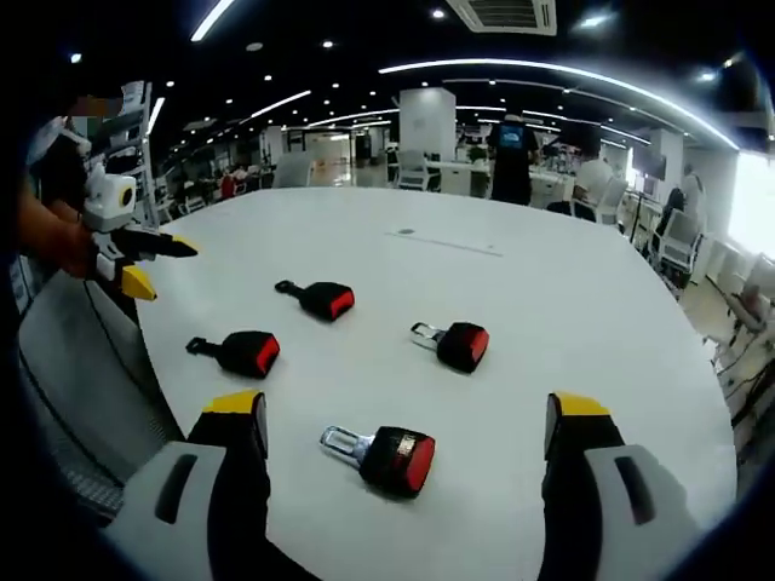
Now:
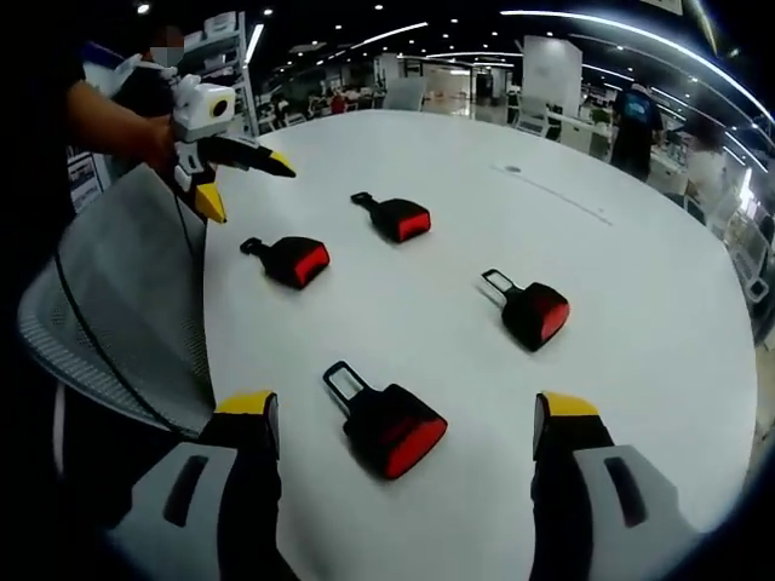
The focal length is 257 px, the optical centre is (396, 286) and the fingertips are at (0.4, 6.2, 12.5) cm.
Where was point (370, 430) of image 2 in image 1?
[382, 464]
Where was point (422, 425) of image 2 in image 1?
[419, 444]
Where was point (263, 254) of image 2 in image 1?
[214, 352]
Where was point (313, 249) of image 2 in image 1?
[265, 340]
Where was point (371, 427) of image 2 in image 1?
[381, 462]
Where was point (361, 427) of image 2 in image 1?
[372, 467]
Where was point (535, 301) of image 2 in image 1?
[460, 336]
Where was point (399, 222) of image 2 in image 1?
[329, 302]
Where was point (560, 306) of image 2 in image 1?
[479, 334]
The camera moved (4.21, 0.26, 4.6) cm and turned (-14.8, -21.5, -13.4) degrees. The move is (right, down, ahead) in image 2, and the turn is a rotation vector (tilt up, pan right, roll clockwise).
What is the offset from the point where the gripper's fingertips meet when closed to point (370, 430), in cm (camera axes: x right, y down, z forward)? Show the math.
In image 1: (382, 464)
Lens distortion: too large to triangulate
Estimated depth ~ 13.4 cm
Right of the camera ~ -1.5 cm
Down from the camera ~ 8.5 cm
From the fingertips = (right, down, depth) - fingertips = (-1.5, 8.5, 13.4) - (0.4, 6.2, 12.5) = (-1.9, 2.3, 0.9) cm
Between the fingers? no
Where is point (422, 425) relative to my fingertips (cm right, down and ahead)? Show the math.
In image 1: (419, 444)
Lens distortion: too large to triangulate
Estimated depth ~ 13.3 cm
Right of the camera ~ 1.5 cm
Down from the camera ~ 8.1 cm
From the fingertips = (right, down, depth) - fingertips = (1.5, 8.1, 13.3) - (0.4, 6.2, 12.5) = (1.1, 1.9, 0.8) cm
Between the fingers? no
